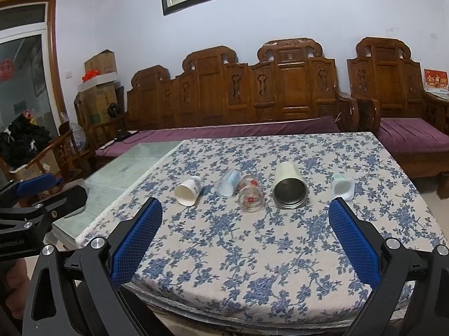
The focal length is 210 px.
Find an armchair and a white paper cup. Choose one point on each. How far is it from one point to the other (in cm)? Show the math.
Armchair: at (413, 132), depth ≈ 96.4 cm
White paper cup: at (187, 191), depth ≈ 55.4 cm
Offset in the image plane ≈ 123.2 cm
Depth offset = 96.4 − 55.4 = 41.0 cm
Straight-line distance = √(offset in the image plane² + depth offset²) = √(123.2² + 41.0²) = 129.8 cm
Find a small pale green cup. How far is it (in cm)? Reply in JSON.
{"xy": [341, 185], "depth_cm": 48.1}
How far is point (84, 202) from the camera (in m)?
0.12
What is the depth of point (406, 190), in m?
0.45
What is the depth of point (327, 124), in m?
1.34
